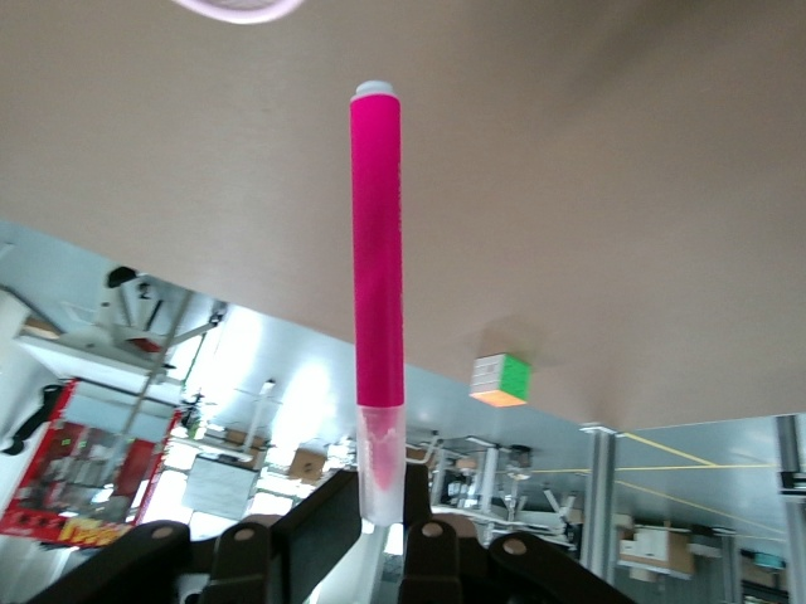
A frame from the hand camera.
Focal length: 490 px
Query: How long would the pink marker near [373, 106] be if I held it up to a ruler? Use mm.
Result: 128 millimetres
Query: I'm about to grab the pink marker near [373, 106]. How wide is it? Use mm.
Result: 13 millimetres
